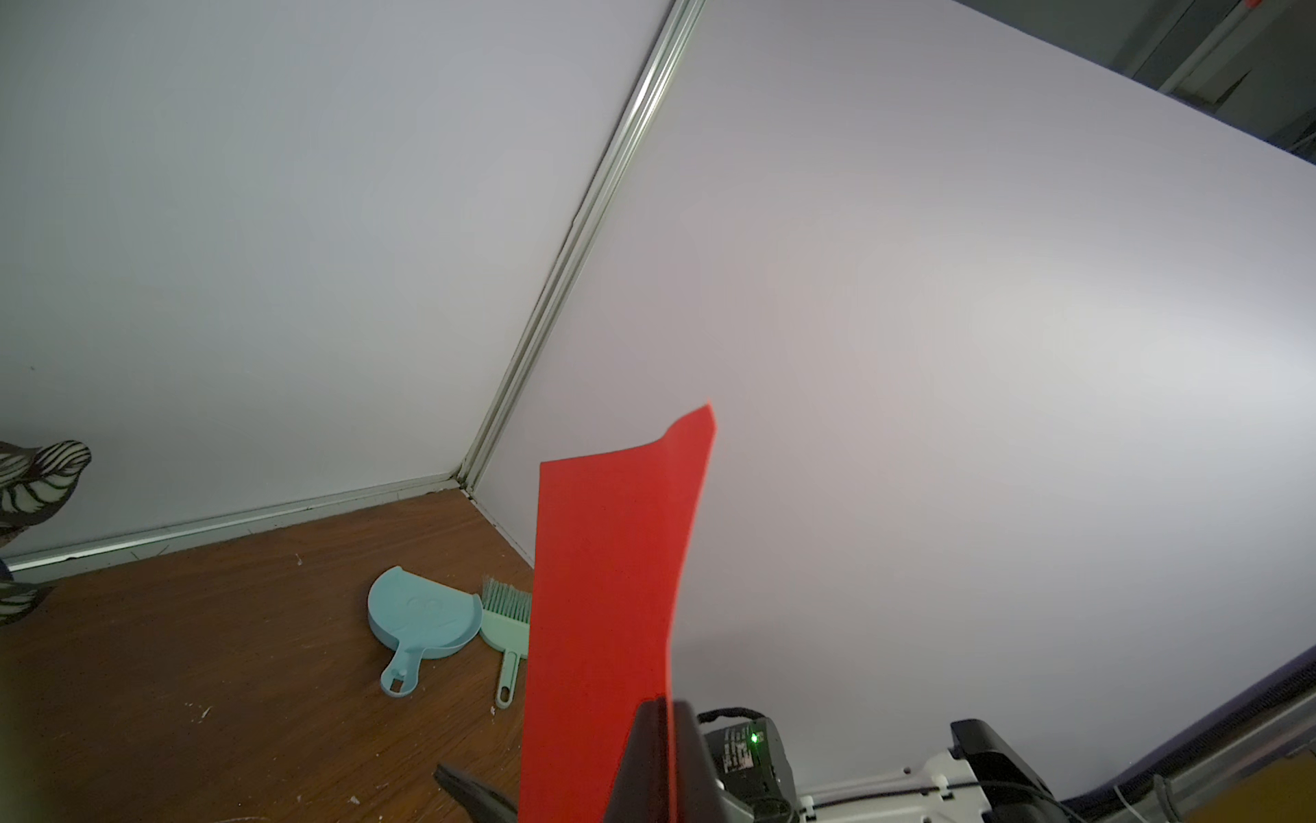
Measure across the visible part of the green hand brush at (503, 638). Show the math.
Actual size ≈ 17.3 cm
Edges: (499, 707), (507, 585)
Apparent size = √((507 - 499)² + (707 - 585)²) = 122 px
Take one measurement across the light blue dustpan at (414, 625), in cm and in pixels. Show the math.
Actual size ≈ 13.1 cm
Edges: (376, 581), (442, 657)
Apparent size = √((442 - 376)² + (657 - 581)²) = 101 px
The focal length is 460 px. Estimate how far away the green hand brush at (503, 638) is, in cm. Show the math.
Distance = focal length · actual size / apparent size = 460 · 17.3 / 122 = 65.2 cm
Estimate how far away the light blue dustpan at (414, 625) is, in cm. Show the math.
Distance = focal length · actual size / apparent size = 460 · 13.1 / 101 = 59.7 cm
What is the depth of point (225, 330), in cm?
46.5
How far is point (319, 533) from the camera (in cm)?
63.7
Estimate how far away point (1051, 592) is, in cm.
54.4
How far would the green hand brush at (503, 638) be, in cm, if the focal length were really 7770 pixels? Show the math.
Distance = focal length · actual size / apparent size = 7770 · 17.3 / 122 = 1101.8 cm
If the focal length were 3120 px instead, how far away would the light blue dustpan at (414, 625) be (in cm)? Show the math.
Distance = focal length · actual size / apparent size = 3120 · 13.1 / 101 = 404.7 cm
